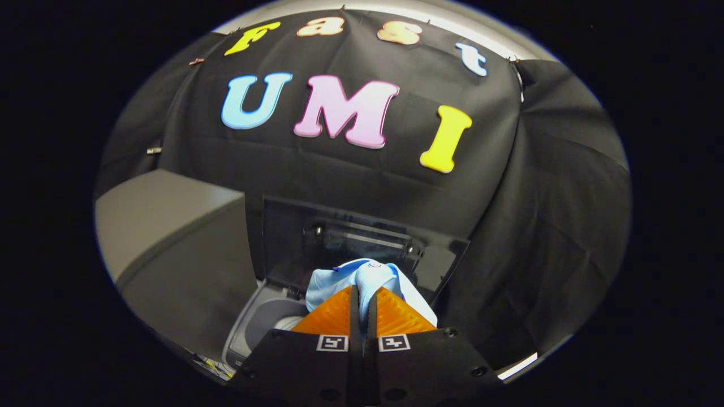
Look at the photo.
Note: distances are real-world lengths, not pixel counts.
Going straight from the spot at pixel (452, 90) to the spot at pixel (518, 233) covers seventy-three centimetres.
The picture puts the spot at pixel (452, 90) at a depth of fifty-three centimetres.
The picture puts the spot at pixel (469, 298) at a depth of sixty-seven centimetres.
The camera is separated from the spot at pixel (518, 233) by fifty-four centimetres.
